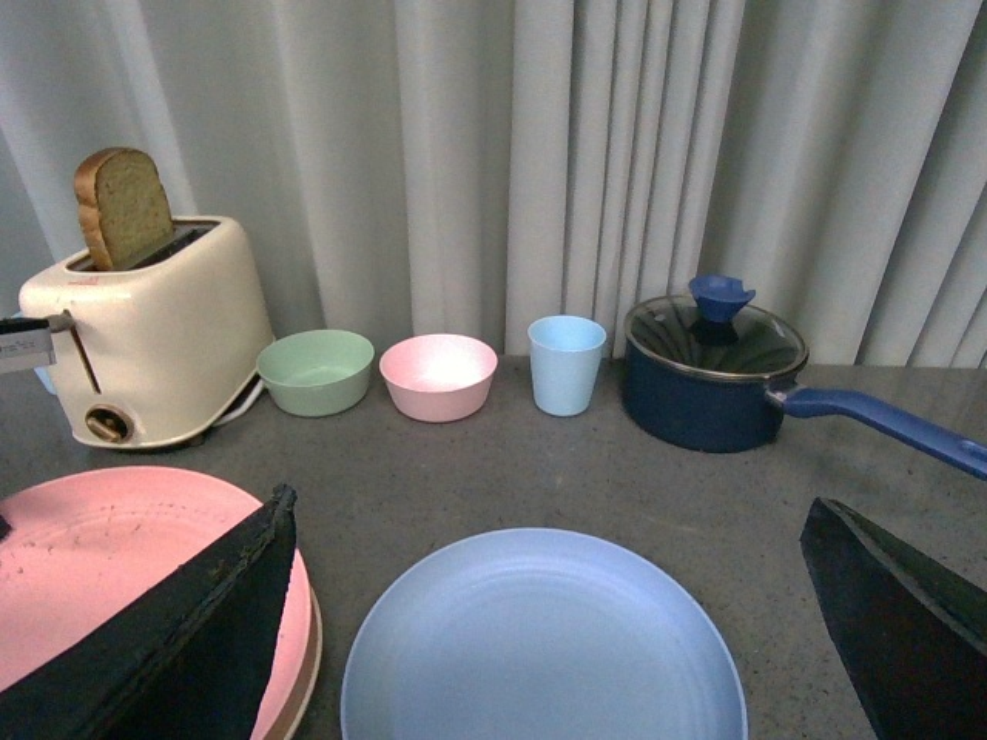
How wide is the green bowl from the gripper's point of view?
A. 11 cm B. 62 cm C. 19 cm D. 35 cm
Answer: A. 11 cm
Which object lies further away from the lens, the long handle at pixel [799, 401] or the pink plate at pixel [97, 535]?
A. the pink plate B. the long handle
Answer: B. the long handle
